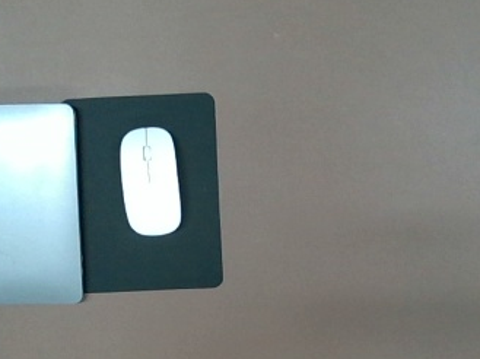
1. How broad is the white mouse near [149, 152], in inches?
Something like 2.3 inches.
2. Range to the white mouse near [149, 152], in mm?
Roughly 599 millimetres from the viewpoint.
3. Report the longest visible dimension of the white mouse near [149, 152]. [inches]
It comes to about 4.6 inches.
